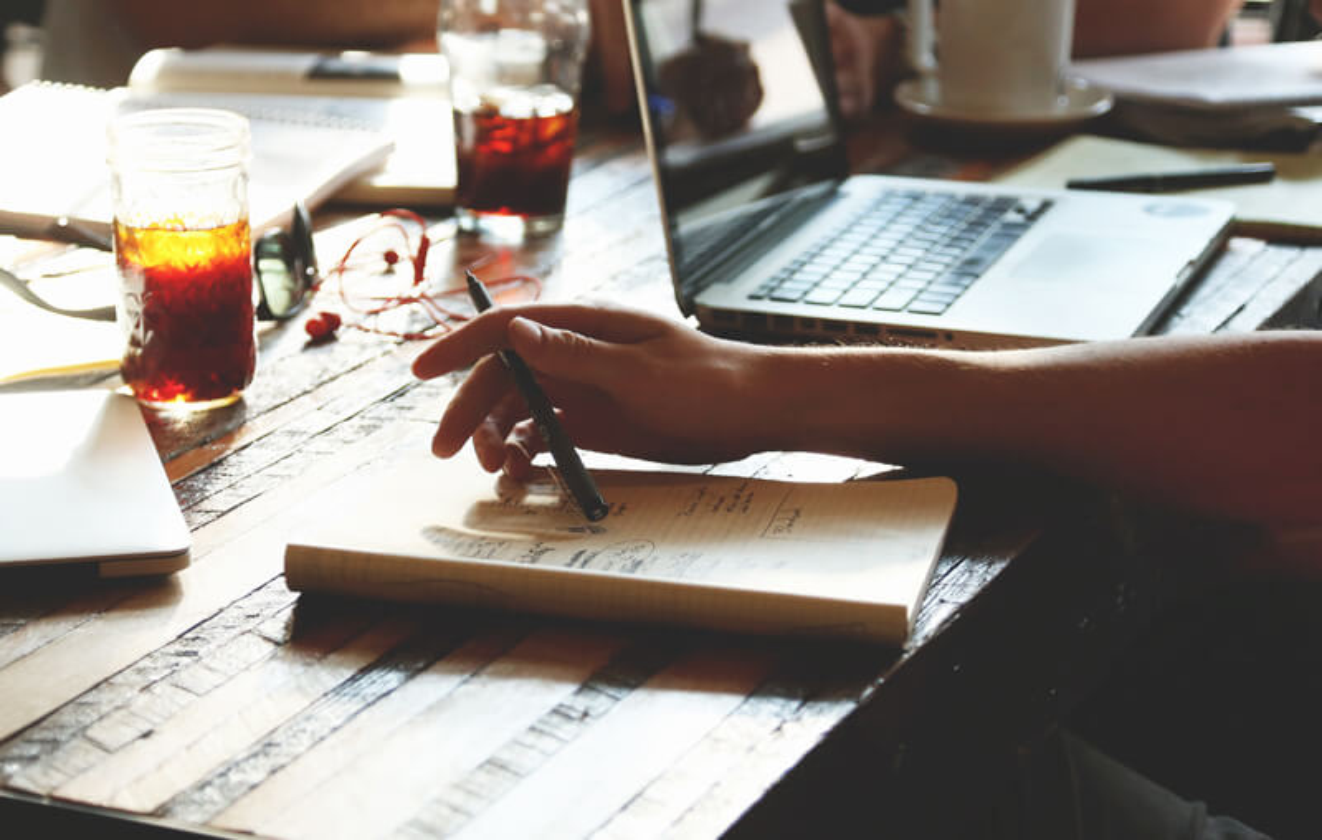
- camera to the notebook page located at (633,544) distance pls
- Around 802 mm.
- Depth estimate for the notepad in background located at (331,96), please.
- Around 1362 mm.
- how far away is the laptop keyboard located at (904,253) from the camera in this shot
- Around 1100 mm.
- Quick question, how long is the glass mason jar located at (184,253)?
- Around 124 mm.
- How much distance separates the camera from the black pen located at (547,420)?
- Around 844 mm.
